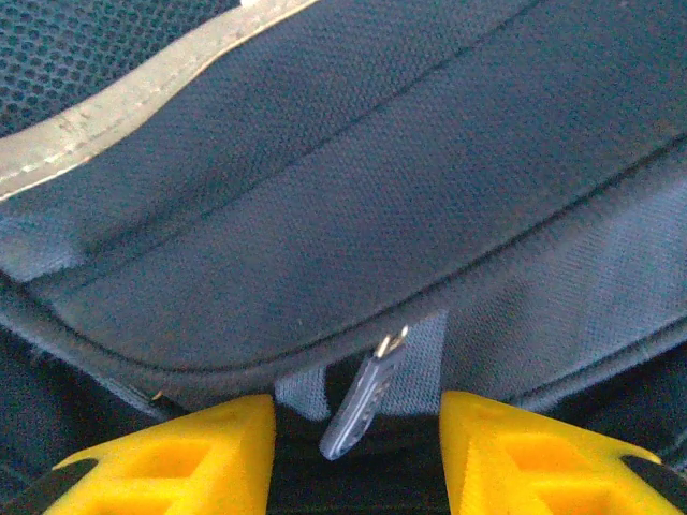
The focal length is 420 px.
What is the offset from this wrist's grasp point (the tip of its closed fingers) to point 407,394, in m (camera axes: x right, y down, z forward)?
(0.012, -0.004, 0.002)

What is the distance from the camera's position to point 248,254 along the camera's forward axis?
3.18 inches

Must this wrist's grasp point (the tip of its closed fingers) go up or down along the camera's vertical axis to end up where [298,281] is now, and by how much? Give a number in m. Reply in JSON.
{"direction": "up", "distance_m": 0.030}

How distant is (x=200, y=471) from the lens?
0.199ft

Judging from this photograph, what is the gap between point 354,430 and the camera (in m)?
0.09

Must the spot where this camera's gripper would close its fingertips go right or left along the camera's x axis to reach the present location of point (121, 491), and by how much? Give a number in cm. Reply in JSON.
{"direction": "left", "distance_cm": 3.3}

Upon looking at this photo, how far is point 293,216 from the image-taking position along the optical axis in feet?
0.26

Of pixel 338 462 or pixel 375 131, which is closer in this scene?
pixel 375 131

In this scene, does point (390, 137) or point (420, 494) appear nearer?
point (390, 137)

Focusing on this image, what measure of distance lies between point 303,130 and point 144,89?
0.03 metres

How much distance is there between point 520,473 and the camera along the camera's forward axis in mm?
58

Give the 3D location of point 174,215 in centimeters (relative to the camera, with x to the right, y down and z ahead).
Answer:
(-3.3, -0.8, 8.0)

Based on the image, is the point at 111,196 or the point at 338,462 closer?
the point at 111,196

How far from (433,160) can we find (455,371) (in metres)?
0.05

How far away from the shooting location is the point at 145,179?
7.6 centimetres

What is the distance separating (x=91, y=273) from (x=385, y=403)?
0.07 meters

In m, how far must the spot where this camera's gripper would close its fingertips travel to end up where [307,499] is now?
0.02

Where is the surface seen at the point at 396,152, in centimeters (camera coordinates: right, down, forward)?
(0.9, -1.9, 7.5)

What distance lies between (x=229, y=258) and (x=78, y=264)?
2.9cm

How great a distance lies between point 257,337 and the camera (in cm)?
8.3

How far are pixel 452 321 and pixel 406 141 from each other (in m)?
0.04

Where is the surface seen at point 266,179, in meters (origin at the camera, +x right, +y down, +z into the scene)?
(-0.015, -0.015, 0.078)

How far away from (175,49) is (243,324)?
5.1 centimetres

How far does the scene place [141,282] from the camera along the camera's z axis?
81mm

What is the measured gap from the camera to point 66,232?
3.03 inches
